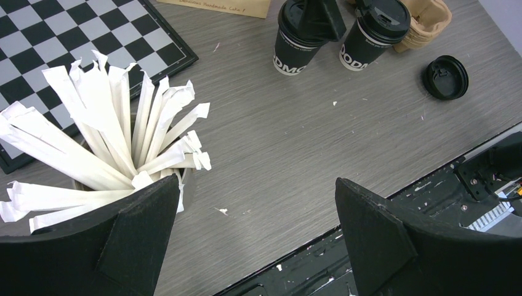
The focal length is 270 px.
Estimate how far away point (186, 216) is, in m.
0.394
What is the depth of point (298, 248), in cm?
41.0
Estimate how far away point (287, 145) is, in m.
0.455
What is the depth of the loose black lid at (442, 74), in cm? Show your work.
Real size ≈ 9.0 cm
Endpoints: (433, 61), (458, 98)
Apparent size = sqrt((458 - 433)^2 + (98 - 61)^2) = 45 px
Distance from the camera = focal length * real size / apparent size = 270 * 9.0 / 45 = 54.0 cm
